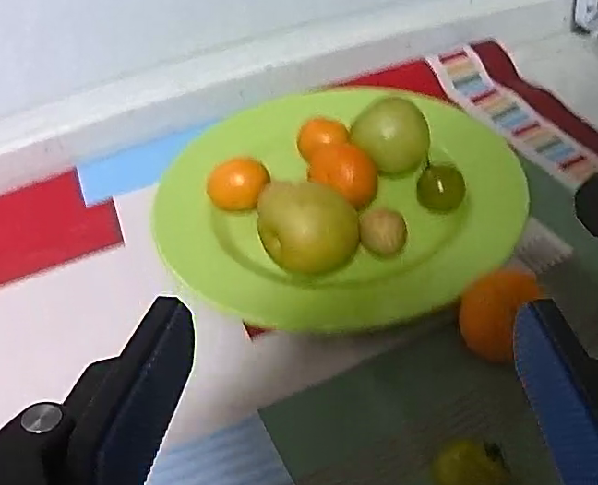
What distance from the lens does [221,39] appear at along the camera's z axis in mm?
394

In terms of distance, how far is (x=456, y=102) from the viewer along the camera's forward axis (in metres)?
0.416

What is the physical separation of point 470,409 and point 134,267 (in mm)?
202

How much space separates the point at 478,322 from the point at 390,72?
26.0 cm

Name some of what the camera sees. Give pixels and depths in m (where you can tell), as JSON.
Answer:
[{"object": "green plate", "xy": [479, 263]}, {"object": "loose orange", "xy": [493, 313], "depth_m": 0.230}, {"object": "small yellow-green fruit", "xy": [470, 472], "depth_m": 0.189}]

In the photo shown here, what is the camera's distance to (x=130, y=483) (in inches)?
3.24

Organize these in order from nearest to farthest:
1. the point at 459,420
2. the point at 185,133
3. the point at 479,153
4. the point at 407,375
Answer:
1. the point at 459,420
2. the point at 407,375
3. the point at 479,153
4. the point at 185,133

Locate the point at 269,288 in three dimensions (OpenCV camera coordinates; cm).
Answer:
(-1.5, 2.3, 28.7)

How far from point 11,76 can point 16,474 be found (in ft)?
1.158

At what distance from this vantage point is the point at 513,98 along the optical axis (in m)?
0.408

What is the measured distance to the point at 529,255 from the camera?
29.5 centimetres

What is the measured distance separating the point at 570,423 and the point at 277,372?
0.191 m

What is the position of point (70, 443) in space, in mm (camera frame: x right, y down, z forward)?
(-35, 31, 78)

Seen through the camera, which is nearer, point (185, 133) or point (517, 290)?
point (517, 290)

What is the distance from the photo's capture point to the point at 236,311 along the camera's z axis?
0.877ft

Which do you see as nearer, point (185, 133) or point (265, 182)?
point (265, 182)

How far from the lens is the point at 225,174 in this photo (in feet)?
1.076

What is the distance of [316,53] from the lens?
41.5 cm
